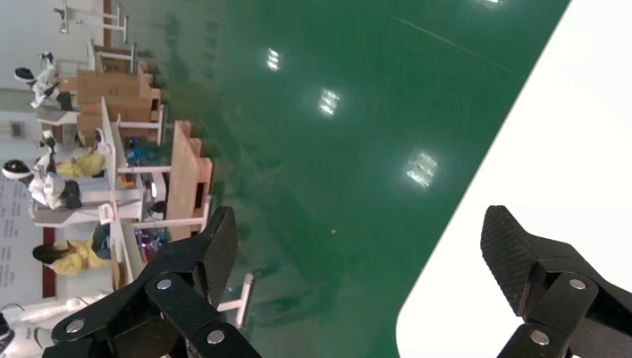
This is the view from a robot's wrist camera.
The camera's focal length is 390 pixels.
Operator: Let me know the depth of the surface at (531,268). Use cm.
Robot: 11.6 cm.
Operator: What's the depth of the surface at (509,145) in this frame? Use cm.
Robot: 27.6 cm.
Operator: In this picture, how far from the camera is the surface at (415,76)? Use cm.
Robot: 35.9 cm.
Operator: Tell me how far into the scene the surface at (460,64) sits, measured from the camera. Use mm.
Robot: 316 mm.
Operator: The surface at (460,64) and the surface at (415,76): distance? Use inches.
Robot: 2.0 in.
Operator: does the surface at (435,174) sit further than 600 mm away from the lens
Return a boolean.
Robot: False
